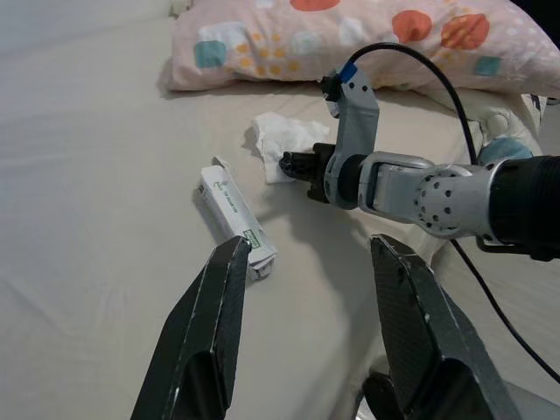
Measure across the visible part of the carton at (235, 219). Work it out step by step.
Physical size ≈ 3.6 cm
Edge pixels: (221, 228), (250, 211)
Size in the image = √((250 − 221)² + (228 − 211)²) = 34 px
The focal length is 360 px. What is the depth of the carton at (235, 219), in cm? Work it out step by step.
Distance from the camera = focal length × physical size / size in the image = 360 × 3.6 / 34 = 38.1 cm
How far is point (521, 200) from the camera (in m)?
0.230
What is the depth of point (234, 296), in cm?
8.9
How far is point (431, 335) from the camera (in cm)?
6.9
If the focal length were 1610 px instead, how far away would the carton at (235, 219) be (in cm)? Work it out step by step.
Distance from the camera = focal length × physical size / size in the image = 1610 × 3.6 / 34 = 170.5 cm
